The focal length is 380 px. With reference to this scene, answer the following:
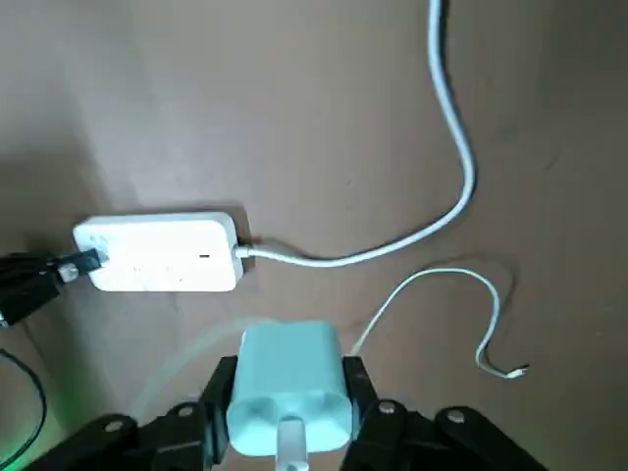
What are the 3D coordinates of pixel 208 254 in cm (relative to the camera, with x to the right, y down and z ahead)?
(-11.7, 1.9, 41.5)

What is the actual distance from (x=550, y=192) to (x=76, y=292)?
577 mm

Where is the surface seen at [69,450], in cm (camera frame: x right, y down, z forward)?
(-5.9, 5.1, 9.0)

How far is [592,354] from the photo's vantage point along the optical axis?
0.448 meters

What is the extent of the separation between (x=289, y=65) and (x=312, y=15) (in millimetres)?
46

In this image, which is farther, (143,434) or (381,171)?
(381,171)

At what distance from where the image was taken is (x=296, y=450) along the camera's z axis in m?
0.119

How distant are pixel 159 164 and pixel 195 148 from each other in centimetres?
4.7

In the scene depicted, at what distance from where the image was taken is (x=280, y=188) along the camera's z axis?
40.4cm

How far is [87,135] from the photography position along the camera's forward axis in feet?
1.321

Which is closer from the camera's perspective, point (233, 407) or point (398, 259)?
point (233, 407)

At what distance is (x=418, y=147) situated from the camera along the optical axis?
368mm

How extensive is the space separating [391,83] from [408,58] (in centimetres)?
2.5

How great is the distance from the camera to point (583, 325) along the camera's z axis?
432 millimetres

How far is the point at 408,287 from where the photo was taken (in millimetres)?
437

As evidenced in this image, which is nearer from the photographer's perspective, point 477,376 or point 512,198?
point 512,198

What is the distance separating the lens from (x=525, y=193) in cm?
37.6

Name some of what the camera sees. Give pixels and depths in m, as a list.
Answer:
- teal phone charger [287,386]: 0.129 m
